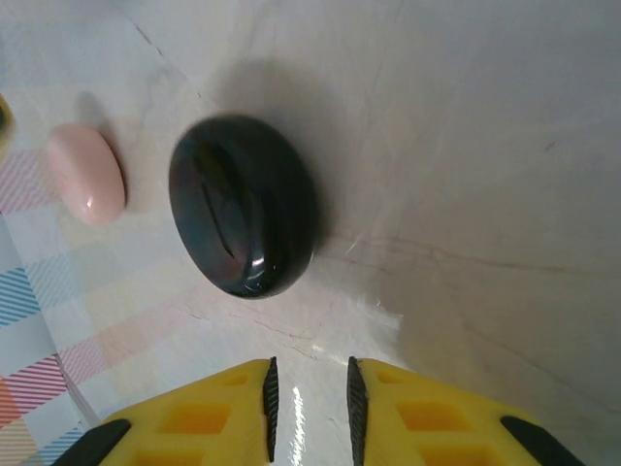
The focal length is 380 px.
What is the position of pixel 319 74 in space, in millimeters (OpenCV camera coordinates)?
(3, -35, 84)

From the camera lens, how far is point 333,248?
0.099 metres

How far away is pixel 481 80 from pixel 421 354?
61 millimetres

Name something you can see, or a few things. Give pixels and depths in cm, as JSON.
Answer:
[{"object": "glossy black puck", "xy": [243, 218], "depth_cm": 8.5}, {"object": "pink case", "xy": [87, 173], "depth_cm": 16.6}]

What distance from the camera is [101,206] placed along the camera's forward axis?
174 millimetres

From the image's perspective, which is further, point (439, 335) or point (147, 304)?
point (147, 304)

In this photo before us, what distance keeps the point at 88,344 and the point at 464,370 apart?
1.350 ft

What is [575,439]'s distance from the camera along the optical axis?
7.1cm

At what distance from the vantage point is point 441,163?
2.81 inches

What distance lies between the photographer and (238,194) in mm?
84

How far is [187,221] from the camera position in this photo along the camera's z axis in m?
0.101

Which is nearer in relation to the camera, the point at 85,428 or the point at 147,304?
the point at 147,304

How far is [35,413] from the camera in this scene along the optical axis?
0.670 m

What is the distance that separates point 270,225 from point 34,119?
25.5 centimetres

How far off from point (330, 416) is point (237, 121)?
9.7 centimetres

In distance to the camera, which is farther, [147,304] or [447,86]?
[147,304]

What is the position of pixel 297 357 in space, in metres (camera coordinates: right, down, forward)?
(-0.003, 0.041, 0.128)

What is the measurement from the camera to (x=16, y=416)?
64.8cm
